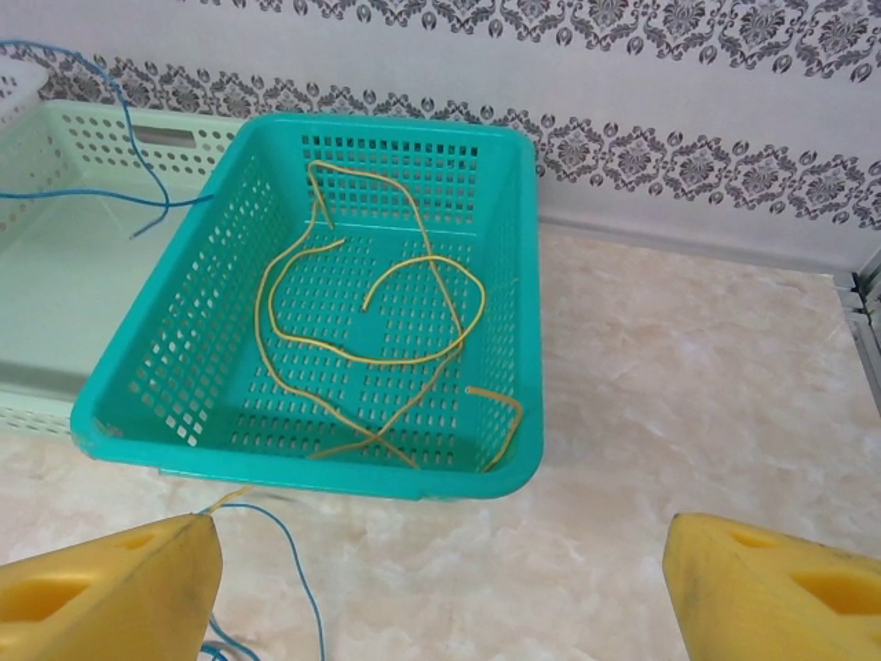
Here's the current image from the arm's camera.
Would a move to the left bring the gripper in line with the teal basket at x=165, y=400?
Yes.
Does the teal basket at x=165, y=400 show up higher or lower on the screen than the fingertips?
Higher.
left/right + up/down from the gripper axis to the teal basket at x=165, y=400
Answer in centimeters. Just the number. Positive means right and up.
[-18.3, -12.2]
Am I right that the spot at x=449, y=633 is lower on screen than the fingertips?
Yes.
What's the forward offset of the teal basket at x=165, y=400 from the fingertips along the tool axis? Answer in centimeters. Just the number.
23.7
